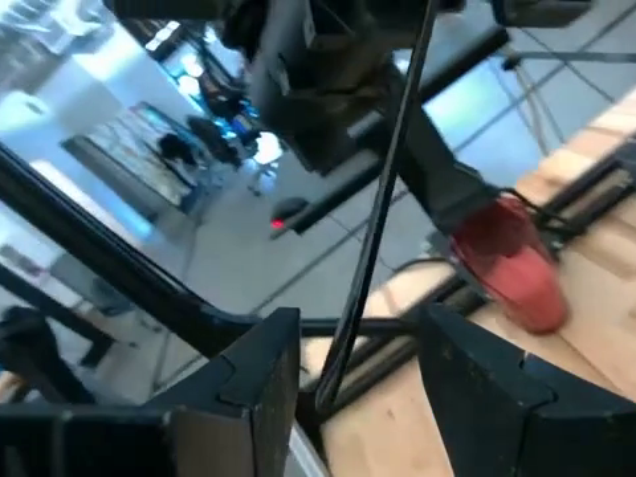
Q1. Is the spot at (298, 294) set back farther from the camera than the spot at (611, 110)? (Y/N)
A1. Y

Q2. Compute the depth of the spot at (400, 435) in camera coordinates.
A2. 537 mm

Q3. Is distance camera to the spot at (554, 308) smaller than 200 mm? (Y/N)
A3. N

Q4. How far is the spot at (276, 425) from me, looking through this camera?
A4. 79 mm

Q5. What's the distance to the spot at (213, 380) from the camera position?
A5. 66 mm

